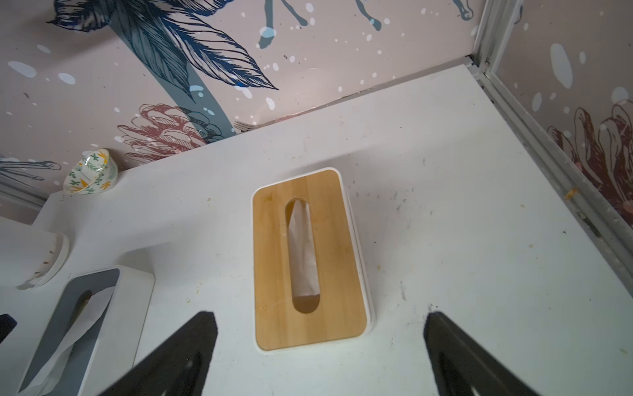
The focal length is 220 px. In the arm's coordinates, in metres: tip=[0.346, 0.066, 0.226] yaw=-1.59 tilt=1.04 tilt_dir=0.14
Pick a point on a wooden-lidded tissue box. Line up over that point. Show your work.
Wooden-lidded tissue box: pixel (338, 260)
Going straight down, the gripper lands at: (354, 335)
Gap right in the image ~ -0.010 m
Gap up in the image ~ 0.063 m
Image right, in the arm's axes = (cos(yaw), sin(yaw)) = (cos(-1.59), sin(-1.59)) = (-0.019, -1.000)
Image up, in the arm's axes = (-sin(yaw), cos(yaw)) = (1.000, -0.019)
Move = gap right * image right + gap up * image up = -0.010 * (-0.019, -1.000) + 0.063 * (1.000, -0.019) = (0.063, 0.009) m
Goal = tip + move = (0.346, 0.066) + (0.063, 0.009) = (0.409, 0.075) m
Length of the move = sqrt(0.063**2 + 0.009**2) = 0.064 m
Lined up before the move (within 0.02 m)? 0.064 >= 0.02, so no
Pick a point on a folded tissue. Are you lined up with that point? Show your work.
Folded tissue: pixel (303, 254)
Going straight down, the gripper lands at: (354, 335)
Gap right in the image ~ -0.052 m
Gap up in the image ~ 0.074 m
Image right, in the arm's axes = (cos(yaw), sin(yaw)) = (cos(-1.59), sin(-1.59)) = (-0.019, -1.000)
Image up, in the arm's axes = (-sin(yaw), cos(yaw)) = (1.000, -0.019)
Move = gap right * image right + gap up * image up = -0.052 * (-0.019, -1.000) + 0.074 * (1.000, -0.019) = (0.075, 0.051) m
Goal = tip + move = (0.346, 0.066) + (0.075, 0.051) = (0.421, 0.117) m
Length of the move = sqrt(0.075**2 + 0.051**2) = 0.091 m
Lined up (within 0.02 m)? 0.091 >= 0.02, so no
